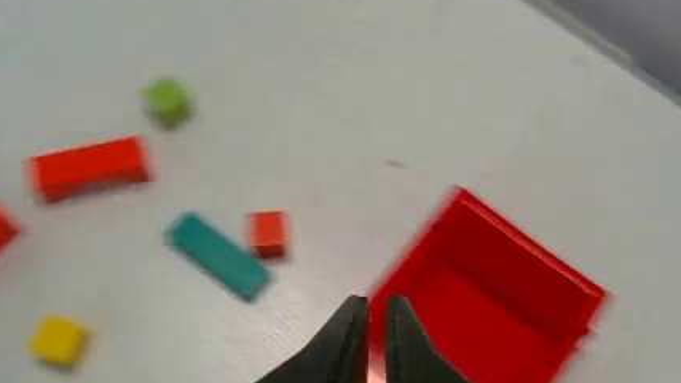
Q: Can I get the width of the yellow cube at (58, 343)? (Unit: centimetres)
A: 2.9
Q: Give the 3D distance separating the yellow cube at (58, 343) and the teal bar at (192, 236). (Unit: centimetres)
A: 10.6
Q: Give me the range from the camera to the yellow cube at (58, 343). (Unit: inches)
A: 15.0
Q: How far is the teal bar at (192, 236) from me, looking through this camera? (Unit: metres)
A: 0.431
